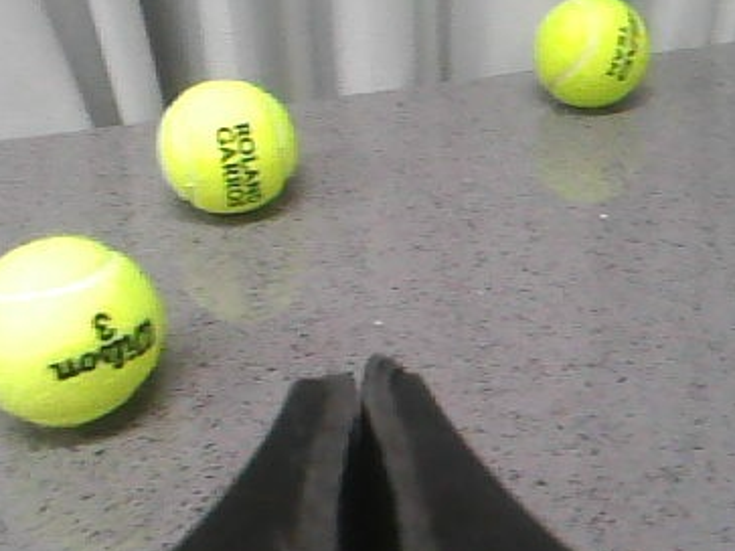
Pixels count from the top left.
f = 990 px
the Wilson ball near 65,331 depth from viewpoint - 13 inches
point 729,219/point 235,394 farther from lens - point 729,219
depth reading for point 547,495 - 13 inches
point 454,126 camera range - 23 inches
more distant: point 523,294 or point 628,531 - point 523,294
point 731,404 distance to camera - 14 inches
